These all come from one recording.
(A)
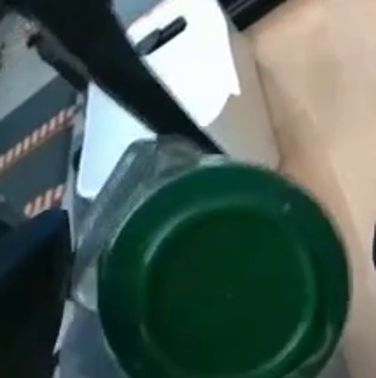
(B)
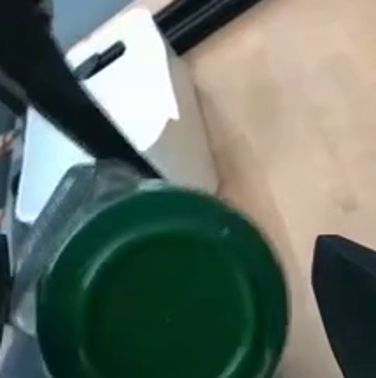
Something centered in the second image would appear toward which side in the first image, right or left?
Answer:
right
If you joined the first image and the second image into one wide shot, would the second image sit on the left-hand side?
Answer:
no
